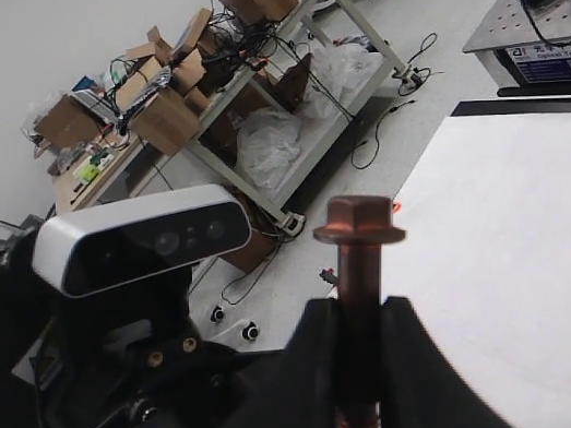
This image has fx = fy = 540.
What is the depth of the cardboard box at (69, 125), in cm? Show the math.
Physical size ≈ 28.0 cm
Endpoints: (53, 143), (84, 111)
Apparent size = √((84 − 53)² + (143 − 111)²) = 45 px
Distance = focal length × physical size ÷ apparent size = 540 × 28.0 ÷ 45 = 336.0 cm
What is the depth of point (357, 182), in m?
2.449
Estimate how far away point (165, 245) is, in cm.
16.3
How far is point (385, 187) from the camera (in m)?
2.256
